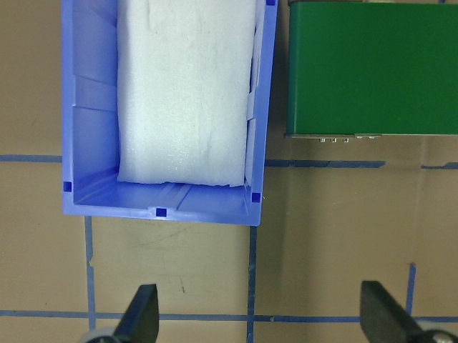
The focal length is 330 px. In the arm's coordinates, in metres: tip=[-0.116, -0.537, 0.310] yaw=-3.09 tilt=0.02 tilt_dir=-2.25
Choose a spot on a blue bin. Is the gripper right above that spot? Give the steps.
Blue bin: at (93, 192)
Going straight down, the gripper lands at: (241, 209)
Offset right in the picture ≈ -0.166 m
Offset up in the picture ≈ 0.018 m
Picture right, in the arm's axes = (cos(yaw), sin(yaw)) = (cos(-3.09), sin(-3.09)) = (-0.999, -0.052)
Picture up, in the arm's axes = (-sin(yaw), cos(yaw)) = (0.052, -0.999)
Move = offset right × picture right + offset up × picture up = -0.166 × (-0.999, -0.052) + 0.018 × (0.052, -0.999) = (0.167, -0.009) m
Goal = tip + move = (-0.116, -0.537) + (0.167, -0.009) = (0.051, -0.546) m
Distance to move = √(0.167² + (-0.009)²) = 0.167 m
Lined up (within 0.02 m)? 0.167 ≥ 0.02, so no
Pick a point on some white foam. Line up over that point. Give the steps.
White foam: at (184, 50)
Going straight down, the gripper lands at: (241, 209)
Offset right in the picture ≈ -0.065 m
Offset up in the picture ≈ 0.187 m
Picture right, in the arm's axes = (cos(yaw), sin(yaw)) = (cos(-3.09), sin(-3.09)) = (-0.999, -0.052)
Picture up, in the arm's axes = (-sin(yaw), cos(yaw)) = (0.052, -0.999)
Move = offset right × picture right + offset up × picture up = -0.065 × (-0.999, -0.052) + 0.187 × (0.052, -0.999) = (0.075, -0.183) m
Goal = tip + move = (-0.116, -0.537) + (0.075, -0.183) = (-0.041, -0.720) m
Distance to move = √(0.075² + (-0.183)²) = 0.198 m
Lined up already (within 0.02 m)? 0.198 ≥ 0.02, so no
